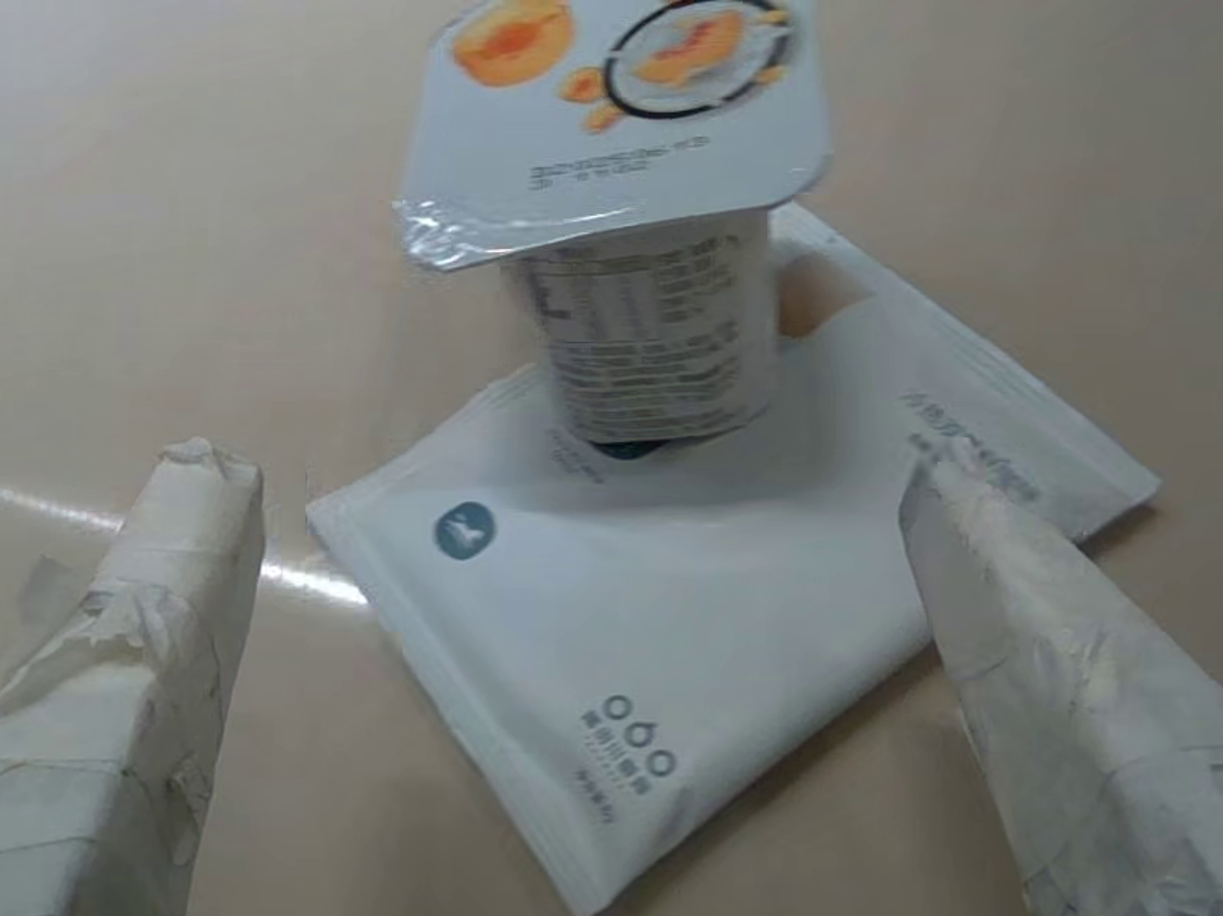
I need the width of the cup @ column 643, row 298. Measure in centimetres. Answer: Just about 4.2 centimetres.
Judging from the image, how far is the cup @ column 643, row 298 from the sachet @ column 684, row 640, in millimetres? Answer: They're about 59 millimetres apart.
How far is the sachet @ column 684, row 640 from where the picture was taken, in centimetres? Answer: I'd say 17.5 centimetres.
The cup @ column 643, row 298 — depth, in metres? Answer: Depth: 0.161 metres.
